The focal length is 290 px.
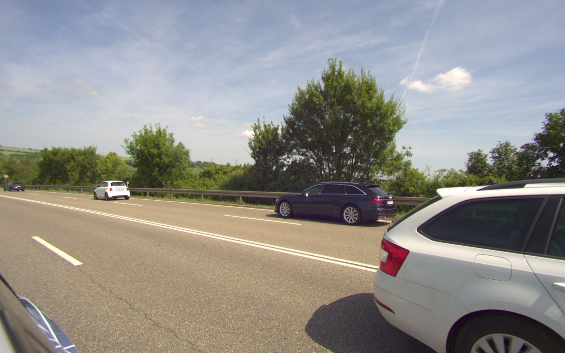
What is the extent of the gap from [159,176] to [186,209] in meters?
15.0

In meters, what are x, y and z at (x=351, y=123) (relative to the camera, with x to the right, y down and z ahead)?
(4.14, -2.83, 16.59)

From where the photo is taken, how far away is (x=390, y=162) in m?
16.4

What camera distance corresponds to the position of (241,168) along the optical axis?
23.9 m

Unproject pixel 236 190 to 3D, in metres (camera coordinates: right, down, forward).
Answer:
(-3.08, 1.07, 21.75)

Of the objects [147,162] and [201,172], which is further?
[147,162]

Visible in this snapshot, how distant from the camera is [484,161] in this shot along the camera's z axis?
12.7 metres

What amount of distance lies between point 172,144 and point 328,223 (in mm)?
23982

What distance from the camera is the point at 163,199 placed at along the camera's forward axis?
78.9ft

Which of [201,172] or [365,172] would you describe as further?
[201,172]

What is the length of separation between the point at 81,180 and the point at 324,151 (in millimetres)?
40352

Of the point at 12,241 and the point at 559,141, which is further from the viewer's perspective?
the point at 559,141

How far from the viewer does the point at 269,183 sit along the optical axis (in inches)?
777

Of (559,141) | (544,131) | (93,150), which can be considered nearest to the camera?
(559,141)

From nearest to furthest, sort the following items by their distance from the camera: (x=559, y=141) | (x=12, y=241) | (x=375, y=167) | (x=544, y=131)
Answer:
(x=12, y=241)
(x=559, y=141)
(x=544, y=131)
(x=375, y=167)

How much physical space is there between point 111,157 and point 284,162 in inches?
1314

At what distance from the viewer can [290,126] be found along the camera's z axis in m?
18.3

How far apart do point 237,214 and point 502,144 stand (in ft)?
39.0

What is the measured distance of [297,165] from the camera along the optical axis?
59.8 ft

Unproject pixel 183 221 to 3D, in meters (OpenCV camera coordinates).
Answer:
(-3.48, 1.65, 10.82)

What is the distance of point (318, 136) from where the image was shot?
56.9ft

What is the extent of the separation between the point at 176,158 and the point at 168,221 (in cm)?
1787

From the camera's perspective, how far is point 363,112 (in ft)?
48.7
